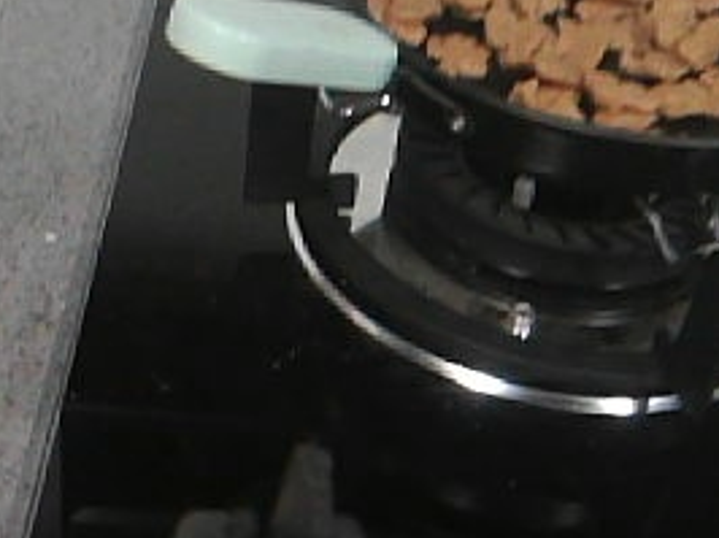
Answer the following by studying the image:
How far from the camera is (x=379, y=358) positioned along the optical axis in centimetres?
39.4

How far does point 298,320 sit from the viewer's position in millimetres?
405

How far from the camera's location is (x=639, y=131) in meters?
0.343

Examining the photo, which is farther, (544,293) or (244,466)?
(544,293)

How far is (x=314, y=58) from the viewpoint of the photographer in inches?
12.33

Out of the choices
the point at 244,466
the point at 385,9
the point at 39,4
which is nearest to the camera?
the point at 244,466

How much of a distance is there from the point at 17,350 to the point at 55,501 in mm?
63

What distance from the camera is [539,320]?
1.307 ft

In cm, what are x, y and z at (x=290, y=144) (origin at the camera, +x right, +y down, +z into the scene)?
(-2.1, -3.8, 40.8)

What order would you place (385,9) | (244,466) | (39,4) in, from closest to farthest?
(244,466)
(385,9)
(39,4)

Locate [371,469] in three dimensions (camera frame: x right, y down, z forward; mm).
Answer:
(3, 55, 360)

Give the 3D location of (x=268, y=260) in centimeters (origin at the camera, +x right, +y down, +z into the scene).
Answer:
(-2.9, -0.3, 42.6)

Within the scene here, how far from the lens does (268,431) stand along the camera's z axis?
368 mm

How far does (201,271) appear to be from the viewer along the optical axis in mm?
418

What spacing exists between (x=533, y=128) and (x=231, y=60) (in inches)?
3.44

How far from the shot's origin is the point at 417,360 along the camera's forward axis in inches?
15.39

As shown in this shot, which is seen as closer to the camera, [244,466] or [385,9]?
[244,466]

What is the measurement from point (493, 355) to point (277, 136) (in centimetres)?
9.4

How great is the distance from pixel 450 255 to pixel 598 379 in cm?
6.1

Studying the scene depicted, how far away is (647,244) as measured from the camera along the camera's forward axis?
0.398m

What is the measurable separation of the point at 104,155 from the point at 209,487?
161 millimetres

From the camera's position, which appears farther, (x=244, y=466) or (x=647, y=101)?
(x=647, y=101)

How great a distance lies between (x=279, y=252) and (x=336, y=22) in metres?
0.118
